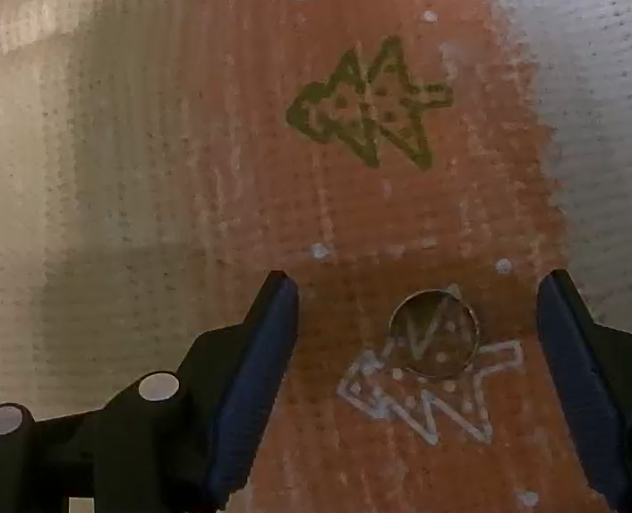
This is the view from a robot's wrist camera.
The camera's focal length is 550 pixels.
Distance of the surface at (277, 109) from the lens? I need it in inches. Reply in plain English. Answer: 5.7 inches from the camera.
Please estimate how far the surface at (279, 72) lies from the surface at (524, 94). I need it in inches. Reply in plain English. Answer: Approximately 2.7 inches.
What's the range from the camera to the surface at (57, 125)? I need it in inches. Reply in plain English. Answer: Around 6.1 inches.
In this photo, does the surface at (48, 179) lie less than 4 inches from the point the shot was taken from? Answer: no
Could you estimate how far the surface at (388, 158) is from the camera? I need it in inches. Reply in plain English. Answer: Around 5.4 inches.
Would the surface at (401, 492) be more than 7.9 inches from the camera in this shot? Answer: no
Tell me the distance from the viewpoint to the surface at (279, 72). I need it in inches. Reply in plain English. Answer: 5.7 inches or so.
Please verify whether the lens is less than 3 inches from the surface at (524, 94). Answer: no
